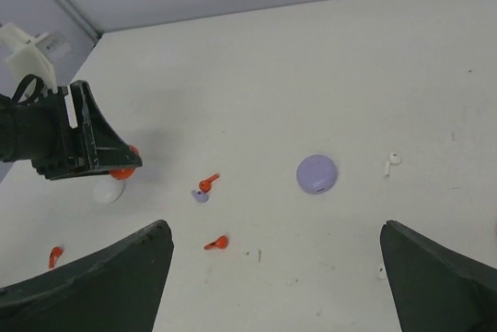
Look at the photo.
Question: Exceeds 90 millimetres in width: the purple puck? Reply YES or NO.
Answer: NO

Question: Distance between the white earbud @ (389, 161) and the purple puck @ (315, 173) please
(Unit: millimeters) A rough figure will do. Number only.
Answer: 89

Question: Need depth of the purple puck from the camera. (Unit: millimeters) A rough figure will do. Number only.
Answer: 431

